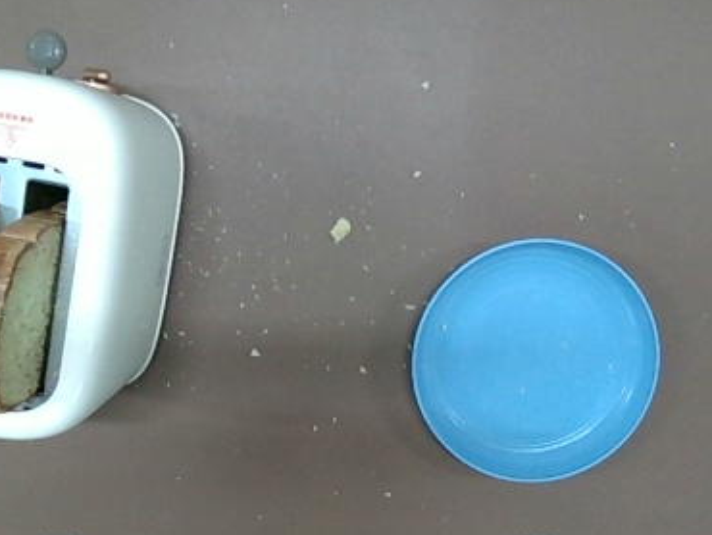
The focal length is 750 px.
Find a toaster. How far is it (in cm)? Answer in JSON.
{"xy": [43, 139], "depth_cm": 42.8}
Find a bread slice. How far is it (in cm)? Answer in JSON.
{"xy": [8, 312], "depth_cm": 38.7}
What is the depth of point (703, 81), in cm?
58.9
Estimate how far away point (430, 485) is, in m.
0.628
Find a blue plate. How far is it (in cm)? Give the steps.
Location: (534, 345)
Endpoints: (412, 359), (659, 359)
Size in pixels = 659 - 412 = 247 px
Actual size ≈ 19.9 cm
Depth = focal length * actual size / size in pixels = 750 * 19.9 / 247 = 60.4 cm
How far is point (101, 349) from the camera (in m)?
0.459
